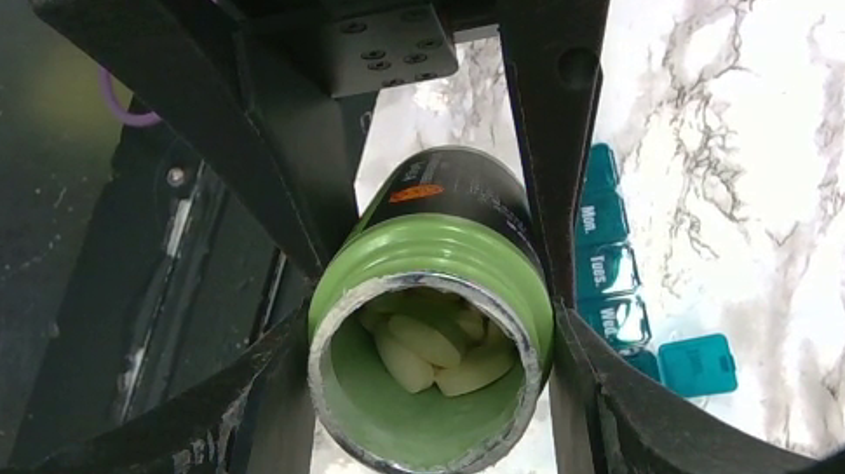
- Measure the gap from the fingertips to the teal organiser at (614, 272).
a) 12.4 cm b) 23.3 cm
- b
